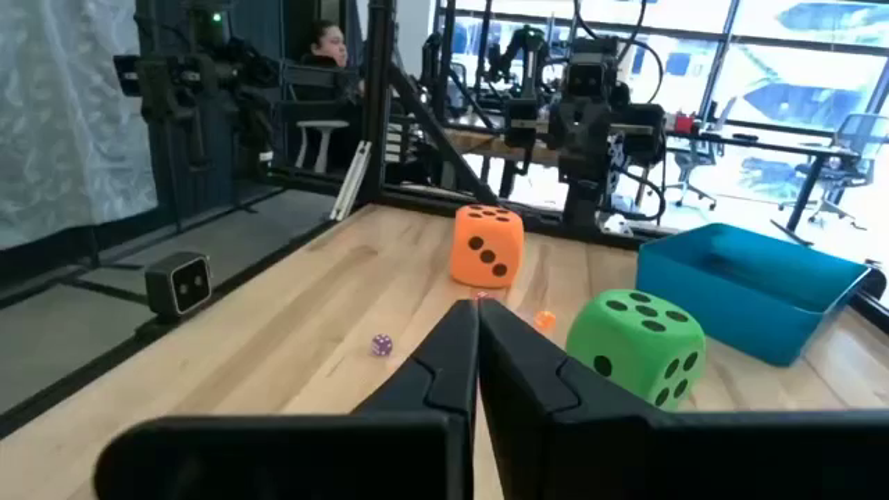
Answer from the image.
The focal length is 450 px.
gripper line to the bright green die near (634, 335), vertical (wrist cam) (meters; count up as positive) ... -0.118
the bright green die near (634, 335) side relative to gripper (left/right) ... right
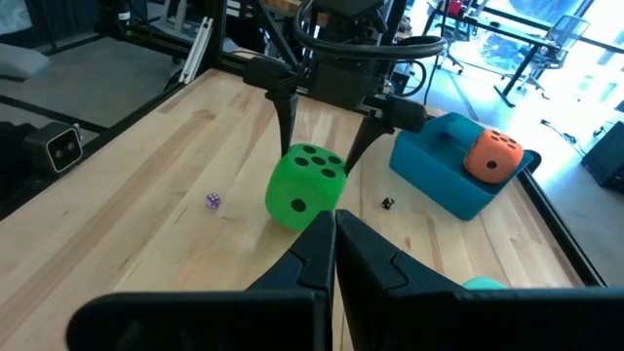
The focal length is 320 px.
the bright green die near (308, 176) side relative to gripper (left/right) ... left
